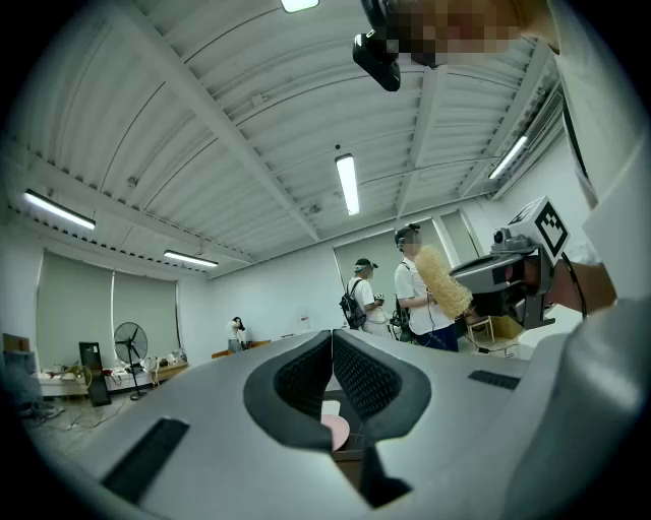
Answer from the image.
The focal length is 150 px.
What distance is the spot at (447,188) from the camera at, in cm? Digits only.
273.2
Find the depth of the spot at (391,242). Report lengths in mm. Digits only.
3397
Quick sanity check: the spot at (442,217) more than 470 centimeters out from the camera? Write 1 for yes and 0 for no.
0
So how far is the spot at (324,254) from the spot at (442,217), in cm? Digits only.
308.0
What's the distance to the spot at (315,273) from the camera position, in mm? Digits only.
3463
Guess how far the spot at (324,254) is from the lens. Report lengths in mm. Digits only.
3552
